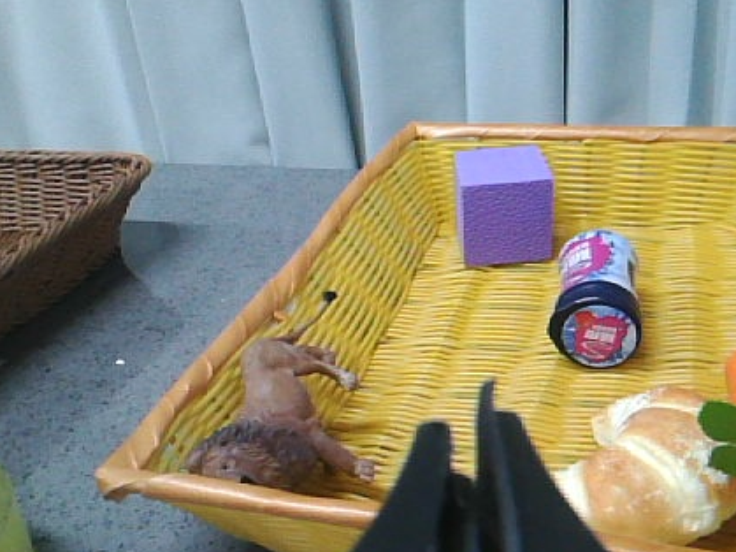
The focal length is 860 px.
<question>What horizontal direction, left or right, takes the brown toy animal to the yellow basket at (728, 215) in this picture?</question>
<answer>Right</answer>
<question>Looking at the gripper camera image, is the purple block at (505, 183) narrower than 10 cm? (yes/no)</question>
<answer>Yes</answer>
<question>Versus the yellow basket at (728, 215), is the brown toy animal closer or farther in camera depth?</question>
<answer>Closer</answer>
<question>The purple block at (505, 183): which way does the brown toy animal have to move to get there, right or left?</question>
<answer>Right</answer>
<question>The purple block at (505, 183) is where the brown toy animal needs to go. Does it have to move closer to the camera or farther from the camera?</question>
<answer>Farther</answer>
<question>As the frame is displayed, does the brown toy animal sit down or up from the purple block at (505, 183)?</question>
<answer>Down</answer>
